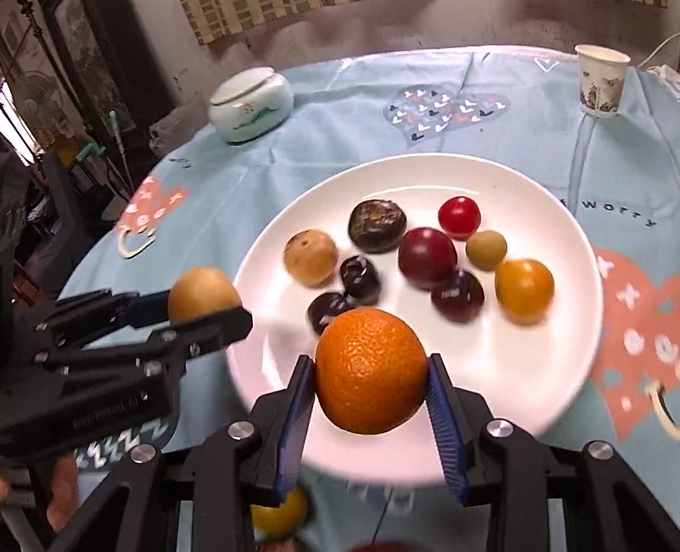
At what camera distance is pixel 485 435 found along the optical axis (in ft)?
0.231

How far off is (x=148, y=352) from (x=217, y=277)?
0.067m

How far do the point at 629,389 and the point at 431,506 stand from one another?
140 millimetres

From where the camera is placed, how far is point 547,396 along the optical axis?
5.86 inches

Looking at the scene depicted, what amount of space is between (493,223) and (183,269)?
30.6 centimetres

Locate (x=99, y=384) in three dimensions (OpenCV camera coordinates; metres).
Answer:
(-0.080, 0.035, 0.090)

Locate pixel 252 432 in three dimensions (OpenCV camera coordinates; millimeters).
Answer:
(-22, 37, 76)

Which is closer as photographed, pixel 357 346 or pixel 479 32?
pixel 357 346

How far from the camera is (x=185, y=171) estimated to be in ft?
1.607

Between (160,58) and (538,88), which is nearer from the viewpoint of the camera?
(538,88)

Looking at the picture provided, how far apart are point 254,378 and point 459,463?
0.560 feet

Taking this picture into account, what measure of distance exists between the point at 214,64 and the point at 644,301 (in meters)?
1.557

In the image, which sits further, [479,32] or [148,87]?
[148,87]

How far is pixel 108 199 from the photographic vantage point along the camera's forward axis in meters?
2.068

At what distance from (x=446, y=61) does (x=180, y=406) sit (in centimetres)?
58.9

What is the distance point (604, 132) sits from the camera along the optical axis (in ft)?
0.912

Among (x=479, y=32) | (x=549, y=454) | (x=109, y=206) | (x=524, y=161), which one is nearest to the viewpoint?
(x=549, y=454)

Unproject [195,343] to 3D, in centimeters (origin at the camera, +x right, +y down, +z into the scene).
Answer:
(-6.2, 2.9, 13.8)

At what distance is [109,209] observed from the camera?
76.97 inches

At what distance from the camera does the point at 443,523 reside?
0.147 m

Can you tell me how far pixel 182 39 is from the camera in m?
1.118

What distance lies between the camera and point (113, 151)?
1.445 meters

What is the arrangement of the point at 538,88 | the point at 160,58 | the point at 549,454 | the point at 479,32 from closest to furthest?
the point at 549,454 < the point at 538,88 < the point at 479,32 < the point at 160,58
